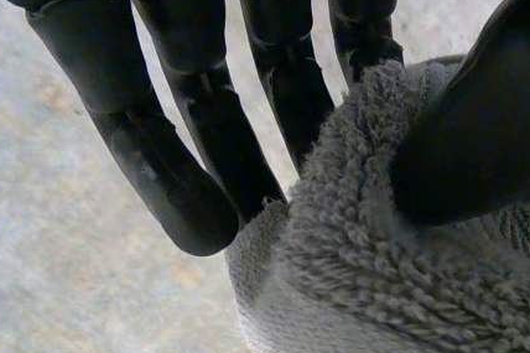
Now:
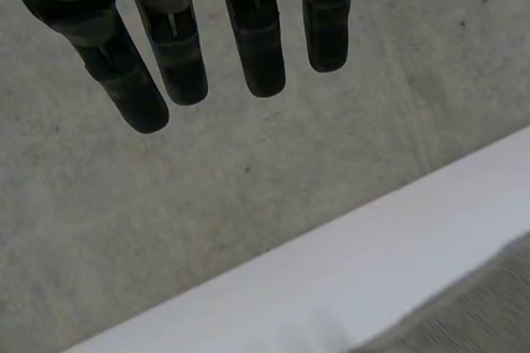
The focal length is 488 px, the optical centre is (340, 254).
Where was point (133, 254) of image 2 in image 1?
[206, 346]
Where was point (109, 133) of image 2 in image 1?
[152, 261]
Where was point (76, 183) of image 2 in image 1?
[142, 310]
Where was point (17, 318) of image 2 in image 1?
out of view
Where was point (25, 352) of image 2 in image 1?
out of view
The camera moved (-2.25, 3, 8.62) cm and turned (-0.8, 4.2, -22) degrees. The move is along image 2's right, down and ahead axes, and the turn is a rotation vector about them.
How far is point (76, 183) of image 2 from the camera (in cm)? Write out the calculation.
Same point in image 1: (142, 310)
Lens distortion: small
Without the rotation = (142, 310) rotated by (0.8, -4.2, 22) degrees = (94, 217)
Disparity in y = 217 - 183 = 34 px
Pixels from centre = 217 - 254 = -37 px
Depth = (focal length * move down - pixels from centre * move ahead) / disparity = (488 * 3 - (-37) * 8.62) / 34 = (1464 - (-318.94)) / 34 = 1782.94 / 34 = 52.4 cm
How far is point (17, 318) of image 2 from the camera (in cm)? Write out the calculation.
Same point in image 1: out of view, so can't triangulate
Depth by eye: about 53.9 cm
